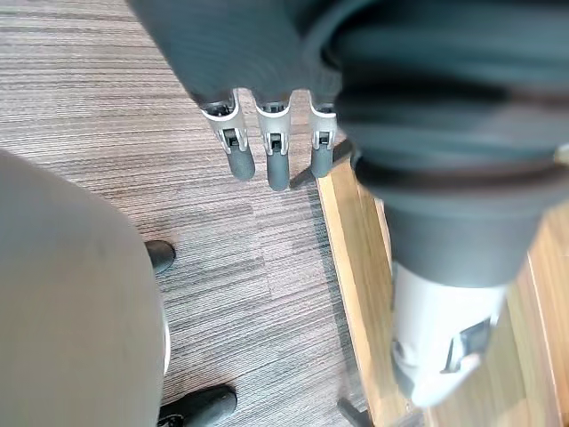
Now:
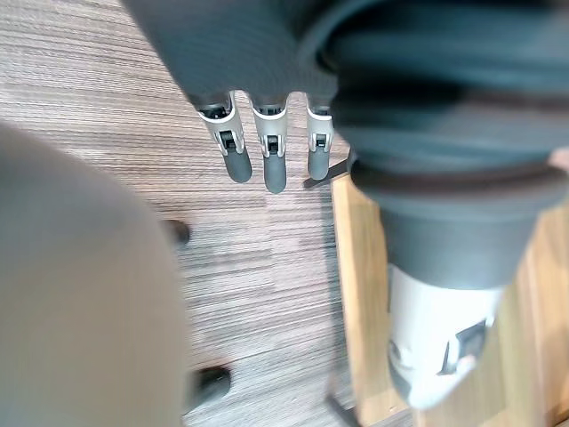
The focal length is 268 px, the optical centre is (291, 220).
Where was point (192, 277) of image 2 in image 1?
[182, 296]
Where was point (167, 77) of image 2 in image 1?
[130, 93]
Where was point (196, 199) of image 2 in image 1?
[177, 216]
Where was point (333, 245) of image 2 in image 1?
[327, 243]
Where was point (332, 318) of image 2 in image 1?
[336, 319]
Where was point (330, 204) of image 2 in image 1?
[319, 201]
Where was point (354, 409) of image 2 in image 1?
[368, 410]
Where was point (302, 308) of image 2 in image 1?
[303, 313]
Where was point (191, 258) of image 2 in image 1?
[179, 277]
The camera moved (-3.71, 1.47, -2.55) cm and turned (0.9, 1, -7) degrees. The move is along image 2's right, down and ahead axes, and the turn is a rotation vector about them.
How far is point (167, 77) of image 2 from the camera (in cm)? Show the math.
Same point in image 1: (130, 93)
Lens distortion: small
Without the rotation = (130, 93) rotated by (-0.9, -1, 7) degrees = (141, 78)
Parallax in x = 141 - 167 = -26 px
Pixels from centre = 141 - 291 = -150 px
Depth = (focal length * move right - pixels from centre * move ahead) / parallax = (268 * (-3.71) - (-150) * (-2.55)) / (-26) = (-994.28 - 382.5) / (-26) = -1376.78 / (-26) = 53.0 cm
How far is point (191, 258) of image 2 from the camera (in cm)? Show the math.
Same point in image 1: (179, 277)
Lens distortion: small
Without the rotation = (179, 277) rotated by (-0.9, -1, 7) degrees = (167, 267)
Parallax in x = 167 - 191 = -24 px
Pixels from centre = 167 - 291 = -124 px
Depth = (focal length * move right - pixels from centre * move ahead) / parallax = (268 * (-3.71) - (-124) * (-2.55)) / (-24) = (-994.28 - 316.2) / (-24) = -1310.48 / (-24) = 54.6 cm
